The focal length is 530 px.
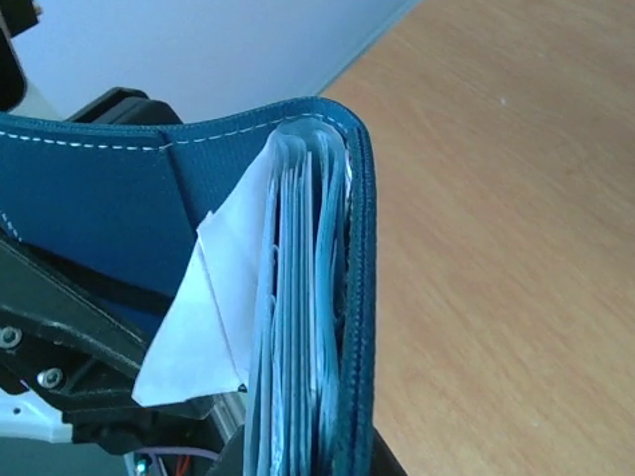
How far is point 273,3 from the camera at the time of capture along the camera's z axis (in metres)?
0.648

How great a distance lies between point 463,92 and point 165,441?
47.6cm

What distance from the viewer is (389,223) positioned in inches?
21.48

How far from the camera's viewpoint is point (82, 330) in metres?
0.124

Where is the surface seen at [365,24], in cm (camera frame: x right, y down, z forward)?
(6.5, -28.9, 72.9)

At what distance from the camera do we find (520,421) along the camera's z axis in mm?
407

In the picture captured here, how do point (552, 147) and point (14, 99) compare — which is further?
point (552, 147)

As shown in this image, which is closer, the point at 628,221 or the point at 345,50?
the point at 628,221

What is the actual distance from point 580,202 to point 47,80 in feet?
1.818

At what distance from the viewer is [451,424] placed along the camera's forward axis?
1.416 ft

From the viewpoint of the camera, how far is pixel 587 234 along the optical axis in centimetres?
44.6

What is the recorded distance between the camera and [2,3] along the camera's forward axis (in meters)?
0.141

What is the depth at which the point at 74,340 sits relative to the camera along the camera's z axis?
126 millimetres

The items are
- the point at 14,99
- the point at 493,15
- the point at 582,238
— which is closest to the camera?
the point at 14,99

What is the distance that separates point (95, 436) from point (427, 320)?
0.308 m

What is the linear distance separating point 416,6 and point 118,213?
631 millimetres

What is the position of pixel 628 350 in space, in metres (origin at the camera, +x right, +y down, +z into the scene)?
(0.234, 0.085, 0.395)

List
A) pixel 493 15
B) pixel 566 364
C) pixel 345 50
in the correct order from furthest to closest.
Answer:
pixel 345 50 → pixel 493 15 → pixel 566 364

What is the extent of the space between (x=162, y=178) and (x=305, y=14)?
624 millimetres

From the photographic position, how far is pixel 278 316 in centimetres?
7.9

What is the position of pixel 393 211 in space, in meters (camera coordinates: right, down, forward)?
(0.078, -0.026, 0.549)

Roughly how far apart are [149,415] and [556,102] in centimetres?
48.0

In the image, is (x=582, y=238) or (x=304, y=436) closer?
(x=304, y=436)
